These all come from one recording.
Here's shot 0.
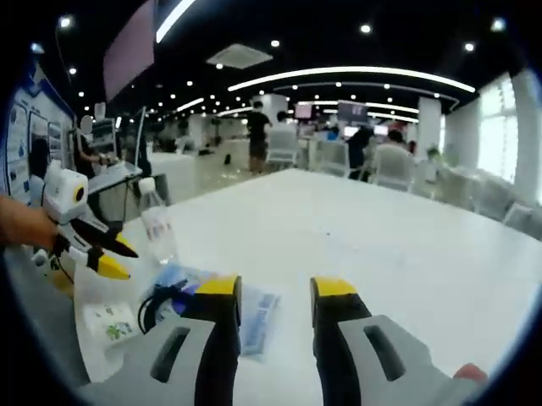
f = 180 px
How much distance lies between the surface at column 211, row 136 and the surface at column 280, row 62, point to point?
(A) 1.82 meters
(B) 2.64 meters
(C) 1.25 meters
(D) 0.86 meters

(B)

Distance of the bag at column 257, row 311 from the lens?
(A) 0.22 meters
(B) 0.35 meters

(A)

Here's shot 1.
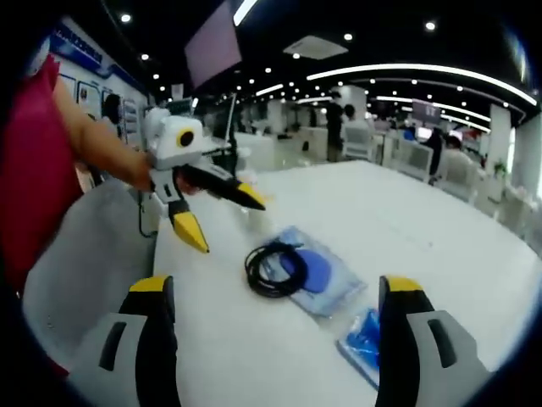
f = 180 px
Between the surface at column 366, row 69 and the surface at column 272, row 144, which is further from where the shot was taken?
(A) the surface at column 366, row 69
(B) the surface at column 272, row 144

(A)

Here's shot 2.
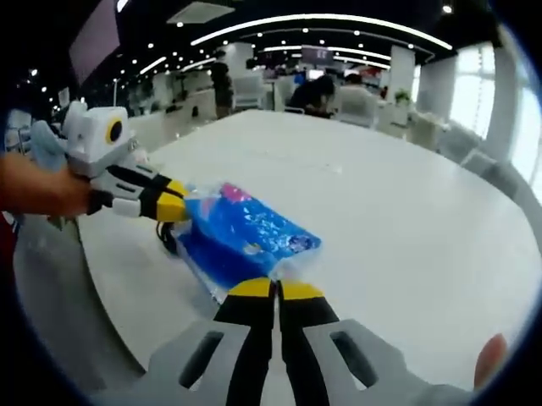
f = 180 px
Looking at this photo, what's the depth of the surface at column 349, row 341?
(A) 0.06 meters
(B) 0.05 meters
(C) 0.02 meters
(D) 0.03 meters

(B)

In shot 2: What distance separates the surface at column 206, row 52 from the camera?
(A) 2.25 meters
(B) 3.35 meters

(B)

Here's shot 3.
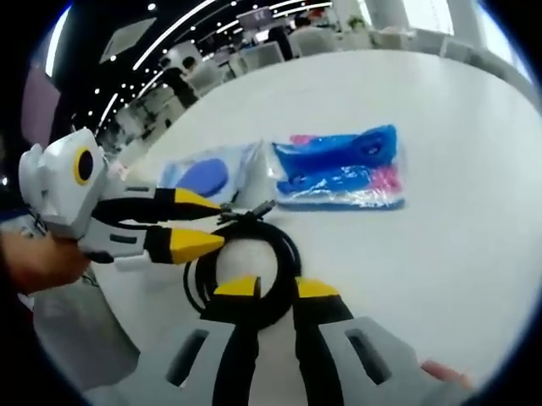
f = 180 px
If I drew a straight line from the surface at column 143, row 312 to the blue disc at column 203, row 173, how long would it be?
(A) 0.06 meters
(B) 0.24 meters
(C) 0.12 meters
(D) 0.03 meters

(B)

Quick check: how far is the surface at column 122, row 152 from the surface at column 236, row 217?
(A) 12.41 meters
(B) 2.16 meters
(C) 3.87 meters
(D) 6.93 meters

(B)

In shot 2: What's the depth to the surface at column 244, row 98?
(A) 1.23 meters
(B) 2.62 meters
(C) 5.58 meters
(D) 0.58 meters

(B)

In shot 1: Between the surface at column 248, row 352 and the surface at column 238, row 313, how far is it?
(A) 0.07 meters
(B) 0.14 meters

(A)

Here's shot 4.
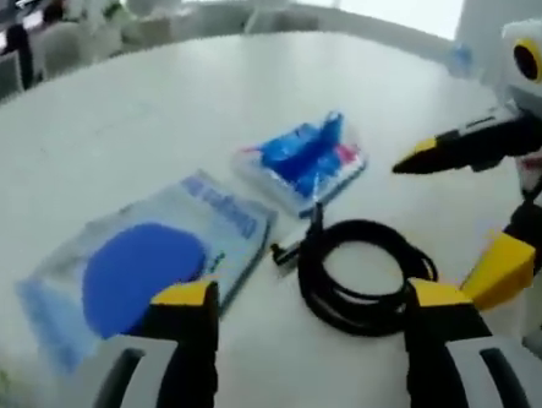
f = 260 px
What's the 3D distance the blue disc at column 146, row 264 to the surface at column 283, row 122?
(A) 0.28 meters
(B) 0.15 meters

(A)

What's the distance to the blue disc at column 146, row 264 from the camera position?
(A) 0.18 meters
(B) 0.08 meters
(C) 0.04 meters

(A)

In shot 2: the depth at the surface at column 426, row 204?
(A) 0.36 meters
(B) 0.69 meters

(A)

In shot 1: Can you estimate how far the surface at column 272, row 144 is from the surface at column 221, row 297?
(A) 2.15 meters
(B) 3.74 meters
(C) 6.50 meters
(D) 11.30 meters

(A)

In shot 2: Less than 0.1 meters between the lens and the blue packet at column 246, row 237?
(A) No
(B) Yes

(A)

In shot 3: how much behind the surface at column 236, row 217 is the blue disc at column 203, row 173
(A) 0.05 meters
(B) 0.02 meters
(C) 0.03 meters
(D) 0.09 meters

(D)

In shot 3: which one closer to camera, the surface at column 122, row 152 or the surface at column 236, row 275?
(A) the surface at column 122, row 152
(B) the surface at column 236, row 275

(B)

